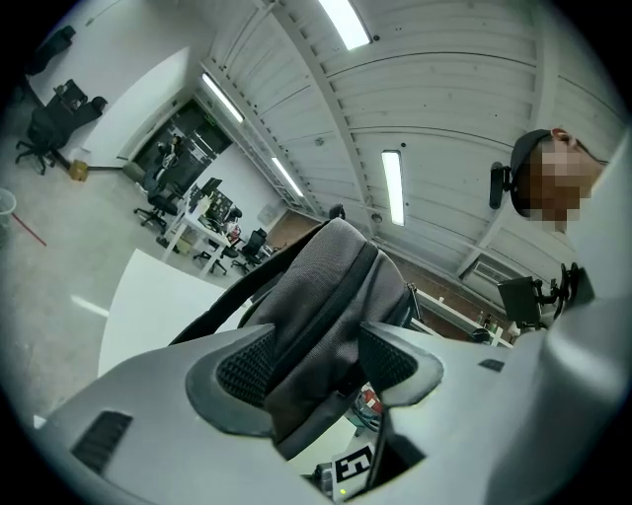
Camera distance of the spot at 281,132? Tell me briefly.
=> Somewhere near 9 feet.
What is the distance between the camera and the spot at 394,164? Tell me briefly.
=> About 5 feet from the camera.
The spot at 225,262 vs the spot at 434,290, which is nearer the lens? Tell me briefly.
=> Looks like the spot at 434,290.
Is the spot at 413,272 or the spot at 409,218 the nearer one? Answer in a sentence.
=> The spot at 409,218 is the nearer one.
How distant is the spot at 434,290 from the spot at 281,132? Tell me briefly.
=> Best guess: 15 feet.
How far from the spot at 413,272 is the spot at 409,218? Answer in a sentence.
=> It's about 4 feet.
